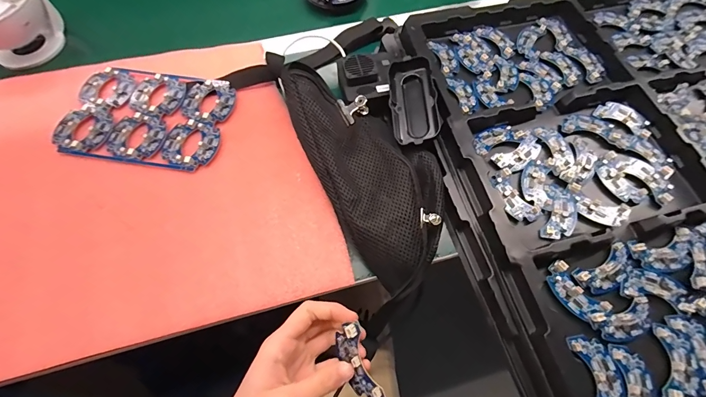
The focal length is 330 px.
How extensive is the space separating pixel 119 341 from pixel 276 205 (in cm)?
20.0

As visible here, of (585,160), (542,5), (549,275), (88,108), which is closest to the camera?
(549,275)

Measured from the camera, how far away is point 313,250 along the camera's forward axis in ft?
1.173

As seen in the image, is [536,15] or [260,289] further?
[536,15]

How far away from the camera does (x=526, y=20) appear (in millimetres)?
479

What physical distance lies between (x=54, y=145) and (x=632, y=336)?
662mm

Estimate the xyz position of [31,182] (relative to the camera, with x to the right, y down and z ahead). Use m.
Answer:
(-0.382, -0.019, 0.394)

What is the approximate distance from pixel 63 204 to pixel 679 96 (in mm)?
759

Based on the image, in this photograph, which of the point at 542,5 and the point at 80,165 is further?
the point at 542,5

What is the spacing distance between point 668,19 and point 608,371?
1.661 feet

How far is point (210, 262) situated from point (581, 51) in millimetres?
543

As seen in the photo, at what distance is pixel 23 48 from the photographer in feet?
1.571

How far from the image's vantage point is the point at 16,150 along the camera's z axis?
41.2cm

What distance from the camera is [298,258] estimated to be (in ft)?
1.162

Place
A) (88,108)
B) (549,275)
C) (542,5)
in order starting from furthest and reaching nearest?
(542,5) > (88,108) > (549,275)

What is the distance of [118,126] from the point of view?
41.7cm

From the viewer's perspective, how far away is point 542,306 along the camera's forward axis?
299 millimetres

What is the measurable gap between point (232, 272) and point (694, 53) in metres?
0.659

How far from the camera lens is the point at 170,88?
44.2 cm

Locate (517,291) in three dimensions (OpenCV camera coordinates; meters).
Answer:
(0.160, 0.090, 0.323)

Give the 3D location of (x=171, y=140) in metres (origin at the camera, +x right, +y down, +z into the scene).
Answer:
(-0.225, -0.072, 0.411)

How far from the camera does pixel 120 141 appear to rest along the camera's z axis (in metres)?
0.410

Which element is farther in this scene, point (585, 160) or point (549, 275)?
point (585, 160)
